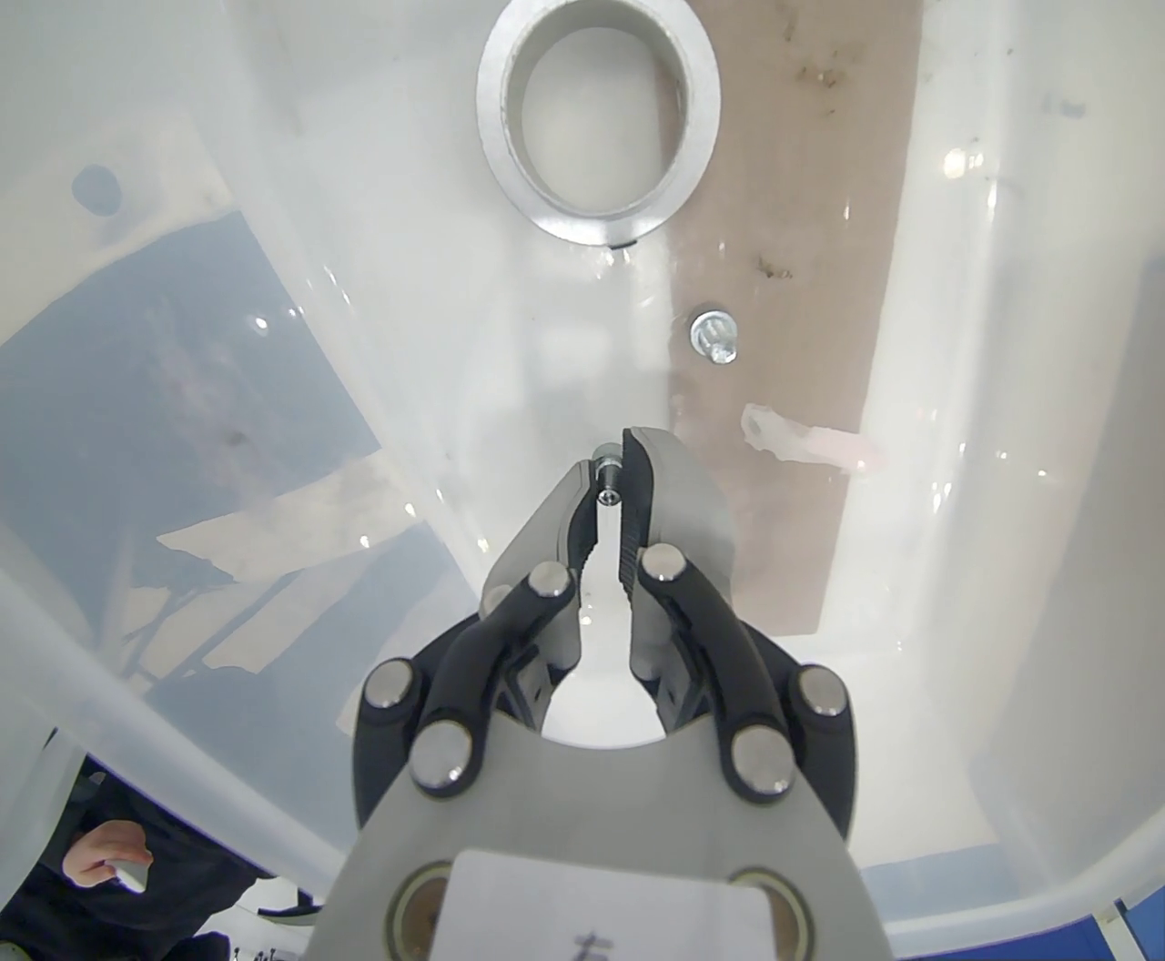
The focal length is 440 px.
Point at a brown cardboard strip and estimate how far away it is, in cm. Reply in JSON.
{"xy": [799, 272], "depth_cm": 11.6}
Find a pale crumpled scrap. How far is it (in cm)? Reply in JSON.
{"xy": [810, 442], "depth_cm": 14.2}
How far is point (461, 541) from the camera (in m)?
0.161
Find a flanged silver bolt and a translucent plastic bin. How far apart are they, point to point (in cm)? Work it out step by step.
Flanged silver bolt: at (714, 336), depth ≈ 12.1 cm
Translucent plastic bin: at (1002, 453), depth ≈ 14.5 cm
Offset across the image ≈ 10.9 cm
Depth offset = 14.5 − 12.1 = 2.4 cm
Distance = √(offset across the image² + depth offset²) = √(10.9² + 2.4²) = 11.2 cm
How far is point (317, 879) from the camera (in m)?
0.082
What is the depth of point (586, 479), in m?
0.118
